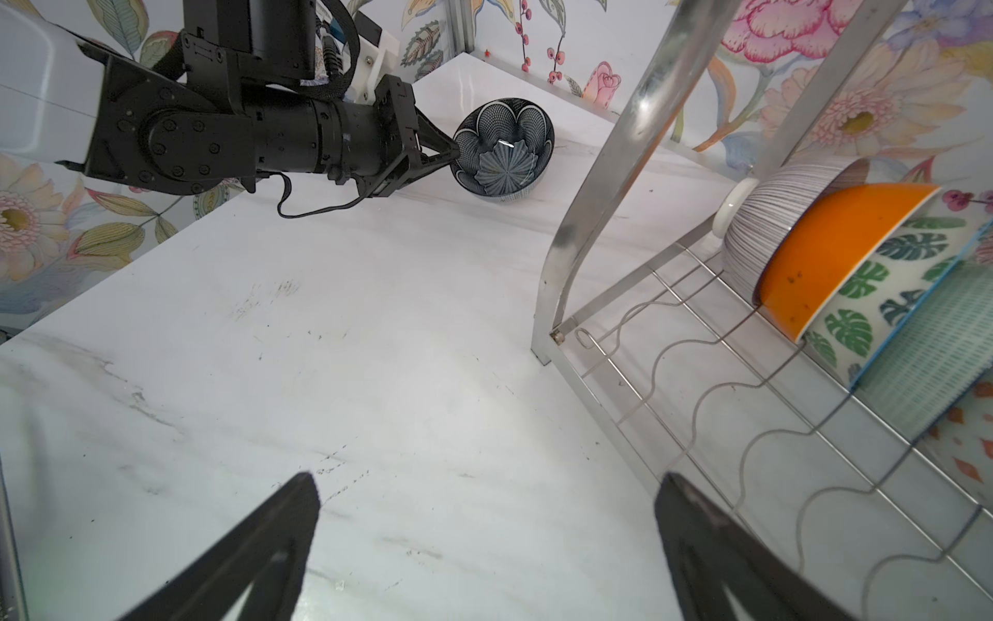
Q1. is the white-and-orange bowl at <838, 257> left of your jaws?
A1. no

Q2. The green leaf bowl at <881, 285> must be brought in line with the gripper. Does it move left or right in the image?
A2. left

